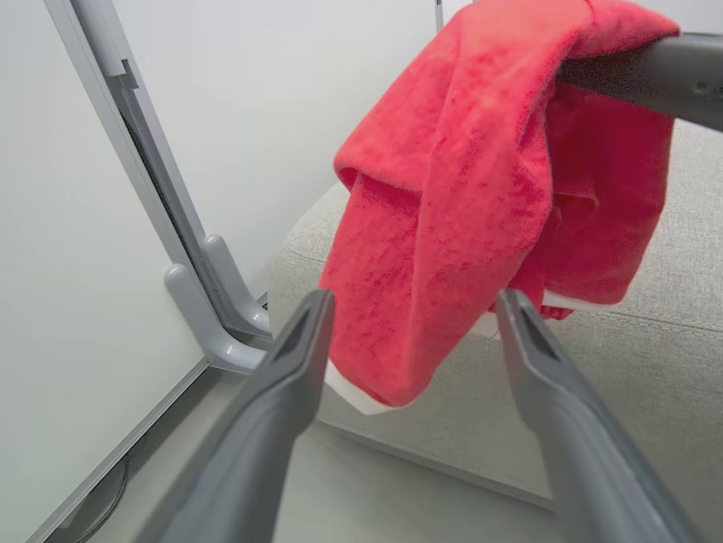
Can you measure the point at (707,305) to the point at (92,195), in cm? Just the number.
62.9

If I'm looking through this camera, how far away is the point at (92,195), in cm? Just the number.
54.4

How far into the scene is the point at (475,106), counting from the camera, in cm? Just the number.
10.4

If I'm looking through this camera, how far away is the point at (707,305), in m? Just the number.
0.257

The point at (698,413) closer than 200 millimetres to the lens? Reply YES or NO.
NO

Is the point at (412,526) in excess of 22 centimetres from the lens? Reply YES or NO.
YES

